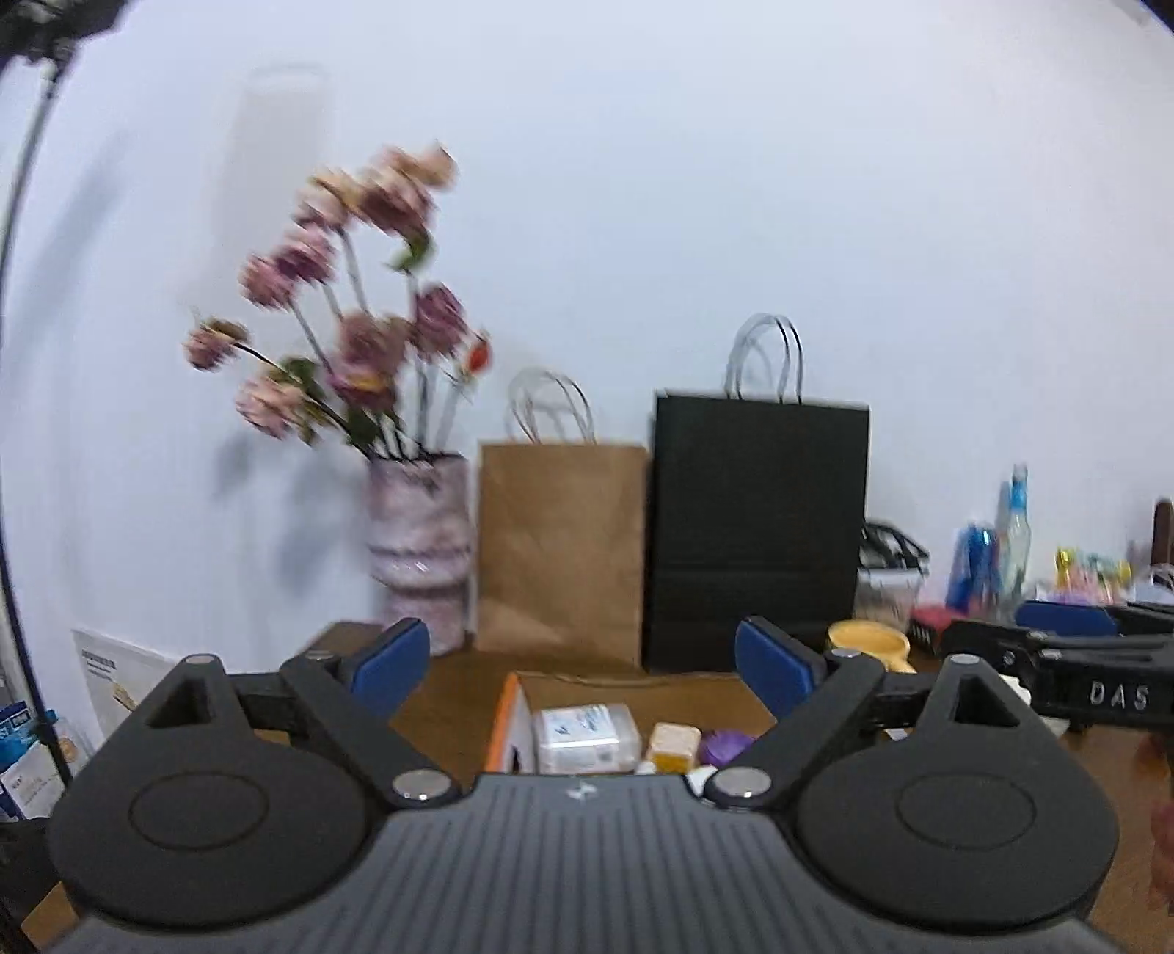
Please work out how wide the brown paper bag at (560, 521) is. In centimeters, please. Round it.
About 21 cm.

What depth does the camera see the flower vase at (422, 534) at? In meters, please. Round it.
That's 0.61 m.

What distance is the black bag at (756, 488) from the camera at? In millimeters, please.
Depth: 600 mm.

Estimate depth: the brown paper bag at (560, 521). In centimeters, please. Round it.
66 cm or so.

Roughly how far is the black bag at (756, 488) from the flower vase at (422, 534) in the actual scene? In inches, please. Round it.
Best guess: 15 in.

